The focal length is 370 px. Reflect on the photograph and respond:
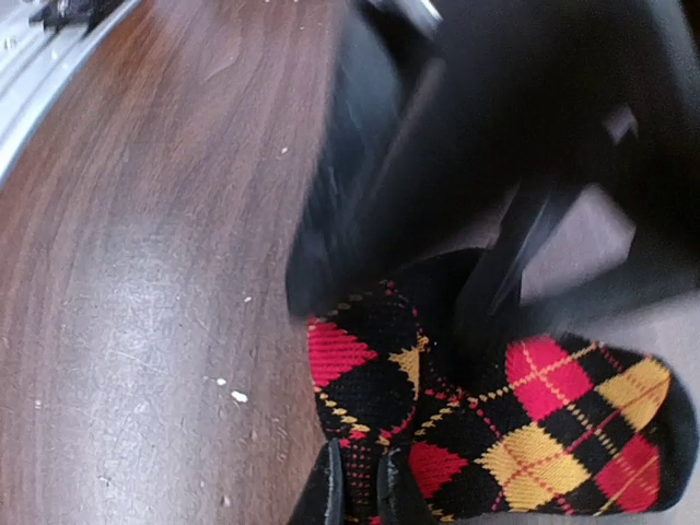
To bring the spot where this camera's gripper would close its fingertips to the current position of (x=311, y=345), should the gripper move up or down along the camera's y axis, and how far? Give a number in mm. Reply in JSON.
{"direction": "up", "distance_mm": 31}

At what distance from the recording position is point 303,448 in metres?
0.100

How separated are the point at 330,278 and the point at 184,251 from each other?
7.8cm

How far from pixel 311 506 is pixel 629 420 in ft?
0.456

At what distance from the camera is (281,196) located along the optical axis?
5.58 inches

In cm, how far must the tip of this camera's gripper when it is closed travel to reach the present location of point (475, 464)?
3.9

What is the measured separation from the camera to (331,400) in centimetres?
8.8

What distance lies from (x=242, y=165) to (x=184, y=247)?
0.144 feet

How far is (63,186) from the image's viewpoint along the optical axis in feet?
0.392

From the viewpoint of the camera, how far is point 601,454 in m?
0.110

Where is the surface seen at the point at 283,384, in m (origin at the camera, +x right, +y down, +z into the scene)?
(-0.022, 0.038, 0.108)

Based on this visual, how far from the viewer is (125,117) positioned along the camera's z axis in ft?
0.471

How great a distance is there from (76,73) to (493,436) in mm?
268

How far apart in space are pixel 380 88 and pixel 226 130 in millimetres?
112

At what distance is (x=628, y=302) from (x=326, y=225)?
0.235 feet

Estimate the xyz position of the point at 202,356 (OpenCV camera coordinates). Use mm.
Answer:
(-47, 30, 106)

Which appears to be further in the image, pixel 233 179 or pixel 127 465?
pixel 233 179

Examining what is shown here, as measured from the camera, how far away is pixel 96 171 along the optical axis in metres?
0.127

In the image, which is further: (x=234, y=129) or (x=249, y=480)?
(x=234, y=129)

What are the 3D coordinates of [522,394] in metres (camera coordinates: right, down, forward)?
(0.059, 0.048, 0.117)

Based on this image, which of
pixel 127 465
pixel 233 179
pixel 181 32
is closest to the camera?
pixel 127 465

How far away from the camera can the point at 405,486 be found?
6.7 cm

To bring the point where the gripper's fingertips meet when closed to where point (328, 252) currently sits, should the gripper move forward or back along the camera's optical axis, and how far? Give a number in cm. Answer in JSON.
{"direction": "back", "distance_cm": 2.7}

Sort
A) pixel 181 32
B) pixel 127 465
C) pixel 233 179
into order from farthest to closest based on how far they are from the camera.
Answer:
pixel 181 32
pixel 233 179
pixel 127 465

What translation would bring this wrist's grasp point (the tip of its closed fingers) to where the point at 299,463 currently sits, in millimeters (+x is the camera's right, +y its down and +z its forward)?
(-18, 5, 5)

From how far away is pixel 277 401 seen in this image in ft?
0.345
